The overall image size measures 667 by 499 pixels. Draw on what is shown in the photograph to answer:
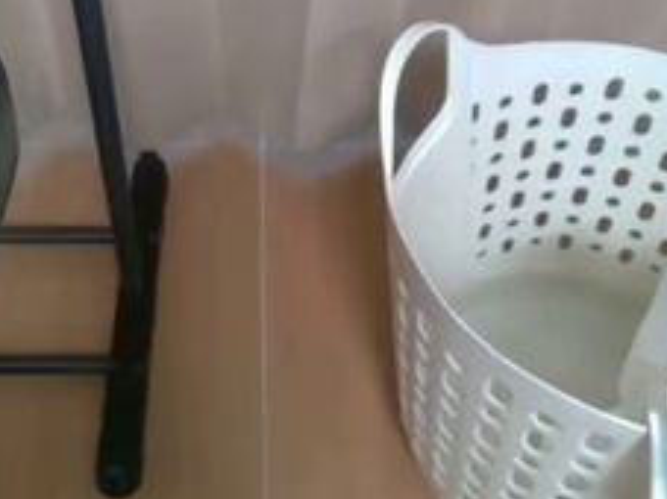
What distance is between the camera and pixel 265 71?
1099mm

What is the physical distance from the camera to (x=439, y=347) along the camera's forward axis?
2.352 feet

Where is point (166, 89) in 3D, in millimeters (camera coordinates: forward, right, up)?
(1088, -199, 188)

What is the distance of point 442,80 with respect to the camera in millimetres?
844

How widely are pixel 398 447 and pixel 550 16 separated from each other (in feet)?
1.606

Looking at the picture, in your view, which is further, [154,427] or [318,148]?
[318,148]

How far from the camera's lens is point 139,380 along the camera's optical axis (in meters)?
0.954

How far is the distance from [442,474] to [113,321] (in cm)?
37.5

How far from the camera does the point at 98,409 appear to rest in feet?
3.143

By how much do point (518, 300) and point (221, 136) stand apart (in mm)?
431

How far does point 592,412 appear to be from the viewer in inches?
24.66

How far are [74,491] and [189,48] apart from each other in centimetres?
49.1

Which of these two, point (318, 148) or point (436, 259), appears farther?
point (318, 148)

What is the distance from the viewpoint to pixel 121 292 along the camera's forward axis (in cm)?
101.3

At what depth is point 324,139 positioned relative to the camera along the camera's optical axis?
1.167 metres

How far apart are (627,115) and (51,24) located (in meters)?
0.634

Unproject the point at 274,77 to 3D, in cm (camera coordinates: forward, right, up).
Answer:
(109.6, -7.2, 20.3)

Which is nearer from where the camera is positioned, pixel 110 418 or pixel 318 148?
pixel 110 418

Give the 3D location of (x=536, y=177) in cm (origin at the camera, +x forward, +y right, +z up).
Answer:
(94.7, 19.8, 7.4)

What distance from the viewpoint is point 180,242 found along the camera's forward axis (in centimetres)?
111.0

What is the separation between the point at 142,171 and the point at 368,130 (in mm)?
286
